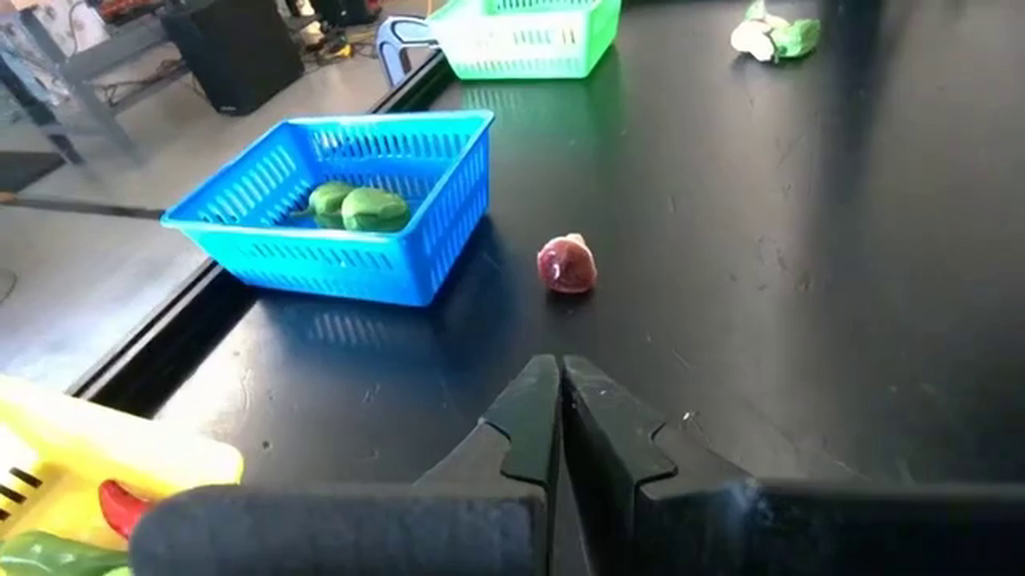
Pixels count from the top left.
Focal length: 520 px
### Which way across the photo must the green pepper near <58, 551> be dragged so that it reaches the blue basket near <414, 154>? Answer right or left.
Right

### To put the blue basket near <414, 154> where the yellow basket near <76, 445> is, should it go right or left in the photo?
Left

### When the blue basket near <414, 154> is moved over to the green pepper, does it end up farther from the camera or closer to it?
Closer

### Would the robot find the blue basket near <414, 154> too wide for its fingers, which open to 3 inches?
Yes

### compared to the yellow basket near <76, 445>, is the blue basket near <414, 154> farther from or closer to the camera?
Farther

### Up or down in the image: which way must the yellow basket near <76, 445> move to reach the green pepper?
Down

### With the green pepper as the fixed target, is the blue basket near <414, 154> moved down or up in the image?
Down

